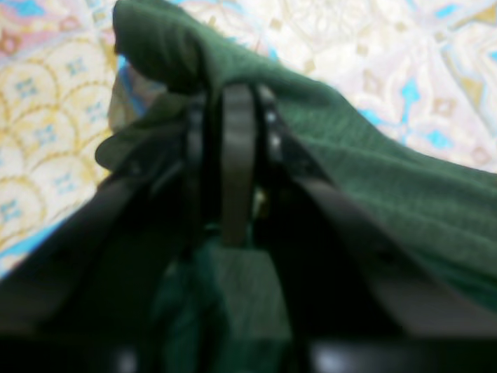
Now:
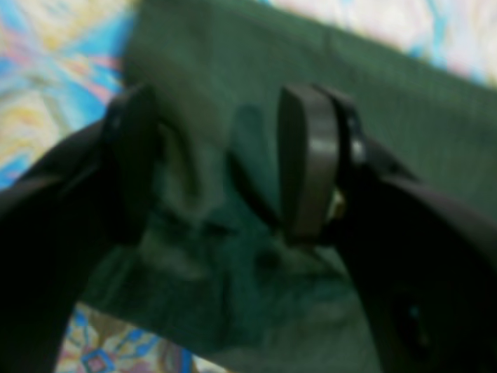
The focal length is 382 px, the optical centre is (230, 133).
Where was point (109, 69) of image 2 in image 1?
hidden
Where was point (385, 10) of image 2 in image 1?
hidden
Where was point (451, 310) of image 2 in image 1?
on the gripper
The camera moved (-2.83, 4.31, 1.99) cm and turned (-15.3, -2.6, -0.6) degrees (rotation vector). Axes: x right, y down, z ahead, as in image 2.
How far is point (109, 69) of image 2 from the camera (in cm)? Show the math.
Match in image 1: hidden, so can't triangulate
Depth ~ 17.5 cm
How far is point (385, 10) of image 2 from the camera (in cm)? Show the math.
Match in image 1: hidden, so can't triangulate
Depth ~ 17.9 cm
